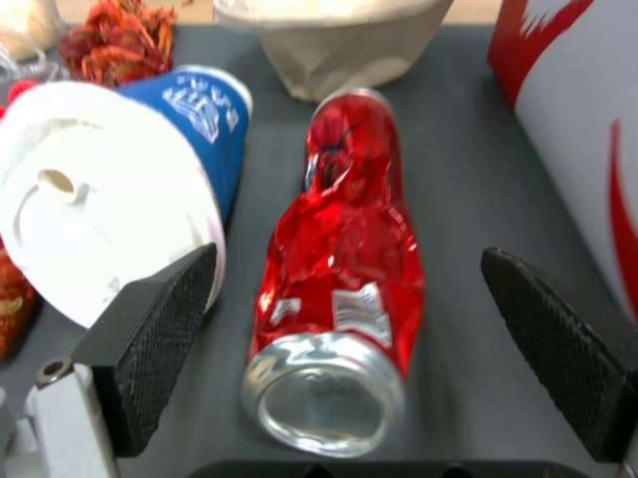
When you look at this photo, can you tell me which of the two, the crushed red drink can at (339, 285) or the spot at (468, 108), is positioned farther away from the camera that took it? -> the spot at (468, 108)
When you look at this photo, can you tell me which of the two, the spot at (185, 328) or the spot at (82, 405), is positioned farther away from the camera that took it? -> the spot at (185, 328)
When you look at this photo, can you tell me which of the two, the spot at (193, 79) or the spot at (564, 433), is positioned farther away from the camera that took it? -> the spot at (193, 79)
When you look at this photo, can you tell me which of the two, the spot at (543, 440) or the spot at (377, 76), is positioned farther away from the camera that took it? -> the spot at (377, 76)
